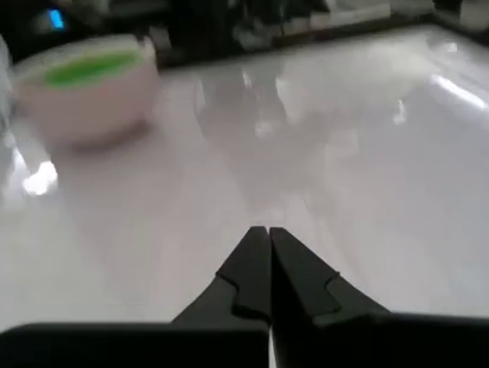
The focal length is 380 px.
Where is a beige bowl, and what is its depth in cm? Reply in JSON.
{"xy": [85, 111], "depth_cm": 41.8}
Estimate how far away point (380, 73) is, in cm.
51.1
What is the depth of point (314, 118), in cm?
44.1
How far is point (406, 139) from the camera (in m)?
0.373
